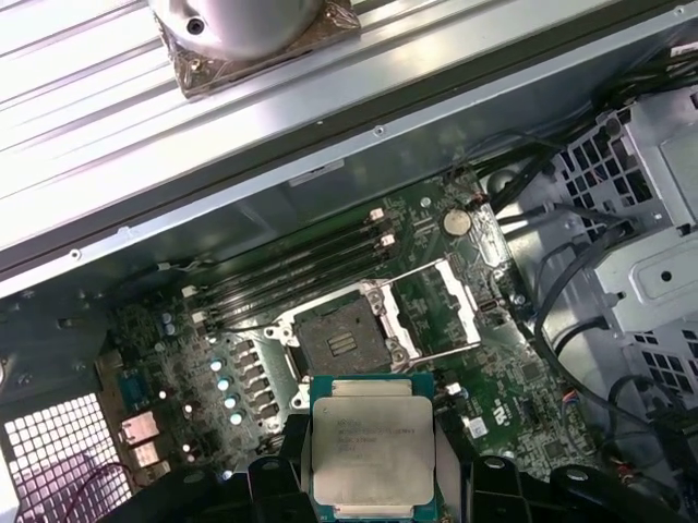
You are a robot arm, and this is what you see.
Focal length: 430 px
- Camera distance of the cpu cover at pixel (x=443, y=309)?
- 32.3 centimeters.
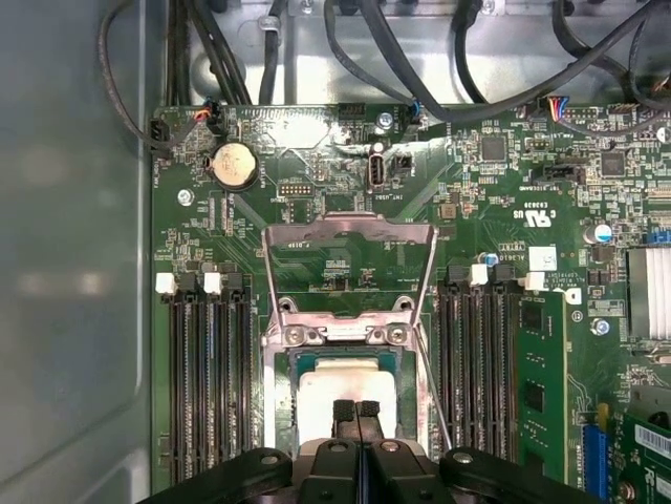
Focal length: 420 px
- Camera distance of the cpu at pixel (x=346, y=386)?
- 18.5 centimeters.
